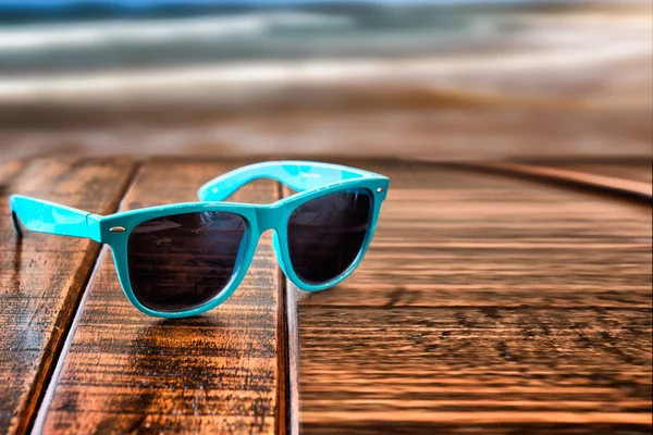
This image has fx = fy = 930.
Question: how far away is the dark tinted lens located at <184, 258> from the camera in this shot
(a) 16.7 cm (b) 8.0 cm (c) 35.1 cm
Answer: c

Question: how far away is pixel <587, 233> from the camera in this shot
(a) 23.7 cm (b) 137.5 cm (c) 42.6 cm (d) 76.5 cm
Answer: c

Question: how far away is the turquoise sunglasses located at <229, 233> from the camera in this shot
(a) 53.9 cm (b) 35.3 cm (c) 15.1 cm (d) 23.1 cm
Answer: b

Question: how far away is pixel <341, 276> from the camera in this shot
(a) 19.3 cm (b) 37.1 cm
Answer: b

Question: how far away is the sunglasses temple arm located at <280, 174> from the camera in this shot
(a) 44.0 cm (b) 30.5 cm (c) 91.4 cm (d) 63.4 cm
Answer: a

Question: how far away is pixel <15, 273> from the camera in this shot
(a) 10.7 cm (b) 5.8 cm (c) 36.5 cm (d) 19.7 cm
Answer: c

